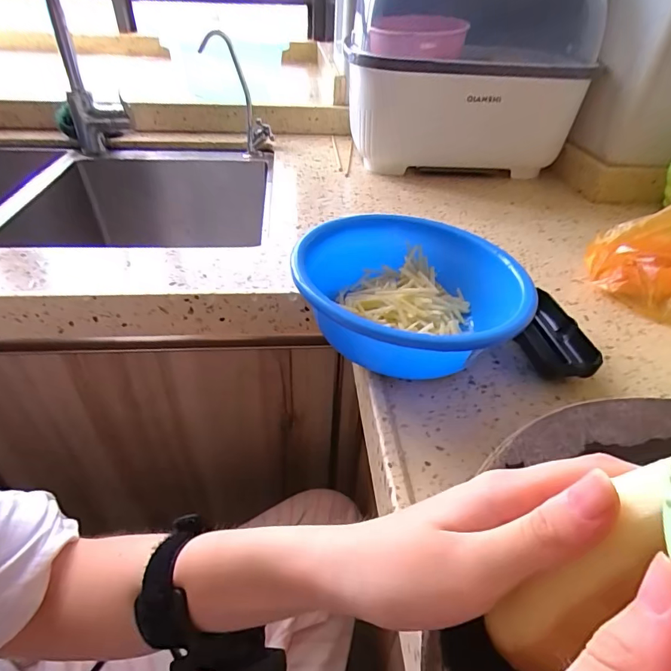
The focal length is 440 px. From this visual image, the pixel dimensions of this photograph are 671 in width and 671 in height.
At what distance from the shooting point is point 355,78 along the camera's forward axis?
2.236 feet

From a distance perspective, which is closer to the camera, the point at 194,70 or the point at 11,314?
the point at 11,314

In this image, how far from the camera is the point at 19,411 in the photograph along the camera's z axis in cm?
54.9

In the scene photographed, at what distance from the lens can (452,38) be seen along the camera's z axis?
2.047 feet

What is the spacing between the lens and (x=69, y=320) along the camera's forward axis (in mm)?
439

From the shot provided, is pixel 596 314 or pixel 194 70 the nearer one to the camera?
pixel 596 314

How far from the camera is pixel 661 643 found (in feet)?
0.311

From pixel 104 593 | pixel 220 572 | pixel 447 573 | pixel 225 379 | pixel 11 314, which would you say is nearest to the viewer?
pixel 447 573

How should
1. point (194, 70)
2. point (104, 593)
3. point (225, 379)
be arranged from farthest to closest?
point (194, 70) → point (225, 379) → point (104, 593)

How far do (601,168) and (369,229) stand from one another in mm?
466

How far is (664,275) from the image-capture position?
1.431 ft

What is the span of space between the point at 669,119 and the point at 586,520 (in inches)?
30.50

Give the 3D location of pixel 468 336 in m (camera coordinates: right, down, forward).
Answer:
(0.090, 0.001, 0.294)

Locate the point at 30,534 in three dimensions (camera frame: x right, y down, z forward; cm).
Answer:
(-18.4, 12.0, 26.3)

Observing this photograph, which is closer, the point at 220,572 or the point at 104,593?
the point at 220,572

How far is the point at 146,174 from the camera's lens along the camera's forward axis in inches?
32.29

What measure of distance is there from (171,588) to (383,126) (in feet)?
2.482

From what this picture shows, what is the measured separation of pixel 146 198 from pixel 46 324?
0.471m

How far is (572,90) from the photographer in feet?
2.096

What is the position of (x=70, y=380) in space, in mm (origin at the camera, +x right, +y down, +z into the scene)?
(-325, 55, 535)

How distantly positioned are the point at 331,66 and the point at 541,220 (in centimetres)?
67.6

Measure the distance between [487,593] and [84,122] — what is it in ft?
3.037

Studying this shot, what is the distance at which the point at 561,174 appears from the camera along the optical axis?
2.410ft
